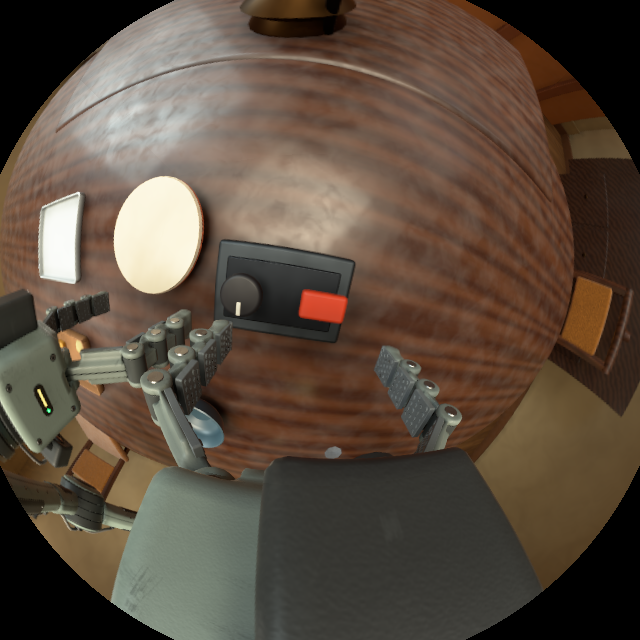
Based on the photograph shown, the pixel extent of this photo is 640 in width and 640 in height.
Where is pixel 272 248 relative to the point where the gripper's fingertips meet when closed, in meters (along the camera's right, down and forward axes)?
(-0.040, -0.094, 0.056)

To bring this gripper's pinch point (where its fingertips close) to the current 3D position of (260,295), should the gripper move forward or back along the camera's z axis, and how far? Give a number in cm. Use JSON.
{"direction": "forward", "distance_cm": 4.0}

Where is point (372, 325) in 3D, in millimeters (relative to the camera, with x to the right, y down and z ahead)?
(70, 7, 277)

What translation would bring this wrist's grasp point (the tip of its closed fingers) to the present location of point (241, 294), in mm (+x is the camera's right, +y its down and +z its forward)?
(-63, -45, 37)

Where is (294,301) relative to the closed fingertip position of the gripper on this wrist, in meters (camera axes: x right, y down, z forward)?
(-0.018, -0.041, 0.071)

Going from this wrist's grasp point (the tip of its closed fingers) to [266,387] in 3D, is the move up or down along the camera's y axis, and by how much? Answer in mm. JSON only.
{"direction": "down", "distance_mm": 79}

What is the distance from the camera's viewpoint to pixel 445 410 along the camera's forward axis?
0.282 feet

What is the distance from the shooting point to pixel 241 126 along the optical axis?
0.554 feet

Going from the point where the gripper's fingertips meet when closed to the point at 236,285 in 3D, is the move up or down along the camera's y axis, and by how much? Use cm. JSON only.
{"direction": "up", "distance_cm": 5.3}

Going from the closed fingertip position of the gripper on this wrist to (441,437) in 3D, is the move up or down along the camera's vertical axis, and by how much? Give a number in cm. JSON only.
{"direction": "down", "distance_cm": 2.8}

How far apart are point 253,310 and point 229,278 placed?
38 mm

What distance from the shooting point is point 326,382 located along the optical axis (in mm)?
304

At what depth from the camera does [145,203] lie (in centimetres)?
16.2

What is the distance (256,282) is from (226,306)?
0.038 m

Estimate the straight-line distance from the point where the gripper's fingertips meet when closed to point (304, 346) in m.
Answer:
0.132

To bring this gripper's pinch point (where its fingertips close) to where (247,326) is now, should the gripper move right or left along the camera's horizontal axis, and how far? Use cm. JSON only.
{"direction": "left", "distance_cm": 7.3}

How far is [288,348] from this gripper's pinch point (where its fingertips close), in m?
0.135

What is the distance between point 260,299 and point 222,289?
0.038 meters

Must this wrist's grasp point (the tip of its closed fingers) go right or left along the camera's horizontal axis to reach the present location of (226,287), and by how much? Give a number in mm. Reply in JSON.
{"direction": "left", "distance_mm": 77}

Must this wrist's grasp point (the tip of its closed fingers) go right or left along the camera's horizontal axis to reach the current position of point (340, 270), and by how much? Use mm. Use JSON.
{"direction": "right", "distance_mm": 30}
